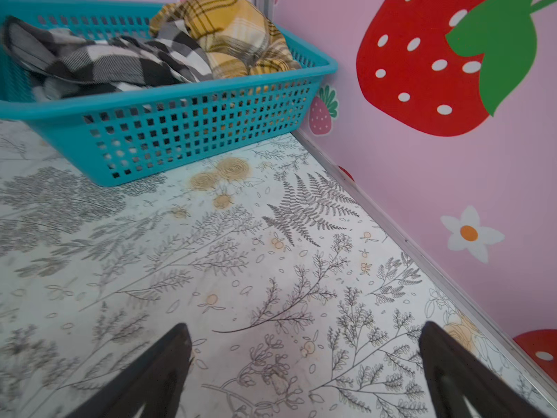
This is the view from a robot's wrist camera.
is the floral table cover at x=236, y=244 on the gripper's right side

No.

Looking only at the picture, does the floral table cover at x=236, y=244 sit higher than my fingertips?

Yes.

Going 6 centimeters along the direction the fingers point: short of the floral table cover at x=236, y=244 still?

Yes.

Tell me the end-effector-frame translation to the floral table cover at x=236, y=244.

6.8 centimeters to the left; 5.5 centimeters down; 13.5 centimeters forward.

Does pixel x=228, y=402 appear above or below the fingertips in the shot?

Below.

